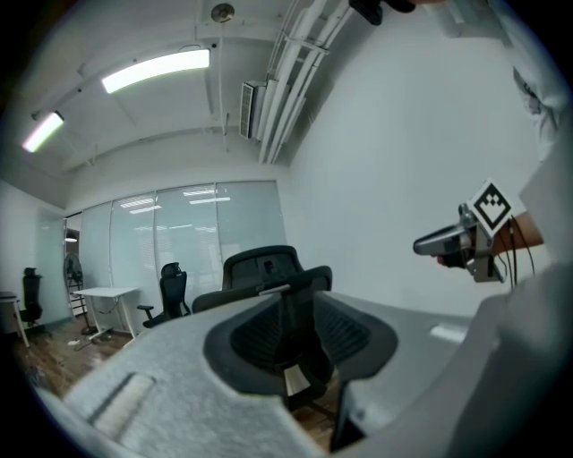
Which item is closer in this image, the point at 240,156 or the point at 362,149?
the point at 362,149

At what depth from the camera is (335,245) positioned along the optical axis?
148.1 centimetres

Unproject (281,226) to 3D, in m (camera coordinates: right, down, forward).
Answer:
(-0.172, -0.028, 2.293)

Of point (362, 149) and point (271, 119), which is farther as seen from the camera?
point (271, 119)

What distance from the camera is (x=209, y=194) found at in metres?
1.978

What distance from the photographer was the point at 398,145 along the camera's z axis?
671 mm

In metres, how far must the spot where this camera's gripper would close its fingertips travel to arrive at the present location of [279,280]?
0.283

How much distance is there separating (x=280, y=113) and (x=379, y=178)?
1502 mm

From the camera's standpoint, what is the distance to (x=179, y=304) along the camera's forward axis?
125.4 centimetres

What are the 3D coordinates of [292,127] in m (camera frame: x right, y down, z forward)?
(0.009, -1.490, 1.719)

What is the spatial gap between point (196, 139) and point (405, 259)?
3.468 metres

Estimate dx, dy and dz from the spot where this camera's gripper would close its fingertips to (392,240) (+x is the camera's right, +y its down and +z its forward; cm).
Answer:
(71.8, 3.2, 73.2)

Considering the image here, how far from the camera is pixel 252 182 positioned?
2.251 meters

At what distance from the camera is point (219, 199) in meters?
2.024

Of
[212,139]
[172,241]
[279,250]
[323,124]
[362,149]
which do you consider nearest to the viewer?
[279,250]

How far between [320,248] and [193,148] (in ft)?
9.181

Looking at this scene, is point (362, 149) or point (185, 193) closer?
point (362, 149)

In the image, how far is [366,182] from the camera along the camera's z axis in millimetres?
995

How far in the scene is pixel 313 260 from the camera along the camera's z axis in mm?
1977

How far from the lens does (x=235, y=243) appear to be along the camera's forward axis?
200.4cm

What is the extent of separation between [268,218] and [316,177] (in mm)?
1041

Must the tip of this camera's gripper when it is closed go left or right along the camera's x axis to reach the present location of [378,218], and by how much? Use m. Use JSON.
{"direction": "right", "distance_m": 0.662}

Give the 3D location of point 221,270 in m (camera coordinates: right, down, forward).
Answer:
(-1.062, 0.641, 1.867)

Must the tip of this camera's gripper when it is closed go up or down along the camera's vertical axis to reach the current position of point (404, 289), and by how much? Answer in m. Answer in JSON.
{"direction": "down", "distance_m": 0.384}

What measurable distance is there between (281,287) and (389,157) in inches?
41.41

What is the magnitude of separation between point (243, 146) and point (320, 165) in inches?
66.46

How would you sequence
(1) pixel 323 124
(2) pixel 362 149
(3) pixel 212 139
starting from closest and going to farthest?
(2) pixel 362 149 → (1) pixel 323 124 → (3) pixel 212 139
